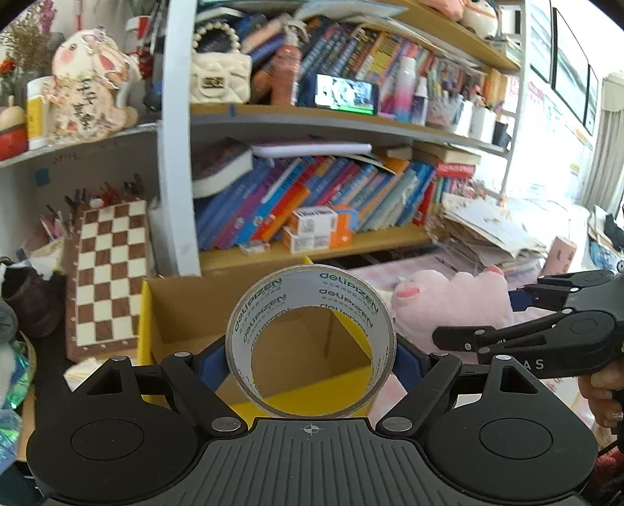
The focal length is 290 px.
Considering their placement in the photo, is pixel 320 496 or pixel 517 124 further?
pixel 517 124

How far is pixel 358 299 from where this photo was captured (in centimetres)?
15.0

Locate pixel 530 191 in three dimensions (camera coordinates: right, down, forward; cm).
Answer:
(145.9, -43.4, 152.8)

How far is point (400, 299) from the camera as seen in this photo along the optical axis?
227 mm

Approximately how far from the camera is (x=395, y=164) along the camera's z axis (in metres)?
0.70

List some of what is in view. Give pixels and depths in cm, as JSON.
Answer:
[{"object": "open cardboard box", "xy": [187, 308], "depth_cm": 38.5}, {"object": "pig", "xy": [456, 304], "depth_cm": 19.9}, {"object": "chessboard", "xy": [109, 272], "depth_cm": 37.3}]

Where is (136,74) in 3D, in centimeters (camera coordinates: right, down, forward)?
(-26.6, -27.7, 32.3)

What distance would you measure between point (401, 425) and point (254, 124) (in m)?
0.73

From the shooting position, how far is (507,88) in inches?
27.63

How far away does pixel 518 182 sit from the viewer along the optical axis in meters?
1.42

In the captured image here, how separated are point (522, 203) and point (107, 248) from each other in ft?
6.25

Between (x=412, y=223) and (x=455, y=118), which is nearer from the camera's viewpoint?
(x=455, y=118)

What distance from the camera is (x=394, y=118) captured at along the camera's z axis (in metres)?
0.58

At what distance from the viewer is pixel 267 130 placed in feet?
2.27

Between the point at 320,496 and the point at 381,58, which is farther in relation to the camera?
the point at 381,58

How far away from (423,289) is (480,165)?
0.87m

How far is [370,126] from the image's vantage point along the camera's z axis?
25.48 inches

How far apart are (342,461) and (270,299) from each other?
0.11 metres
